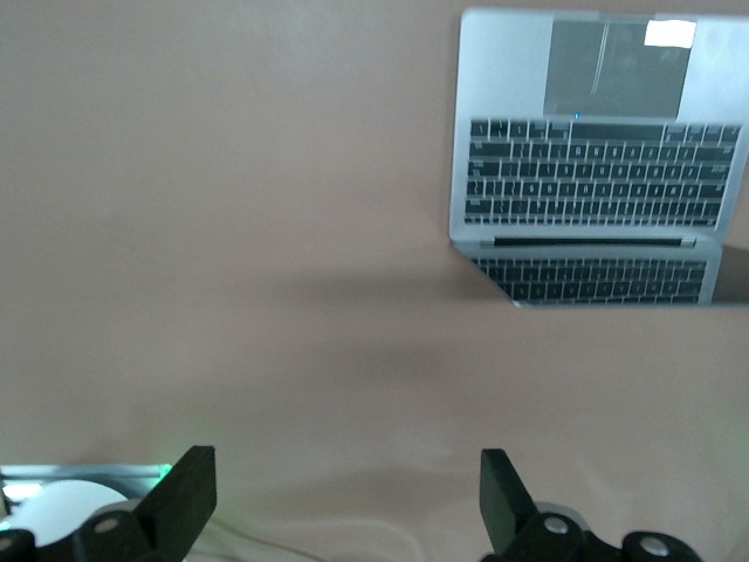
whats the distance gripper tips -> the laptop
Roughly is fine. -> Approximately 41 cm.
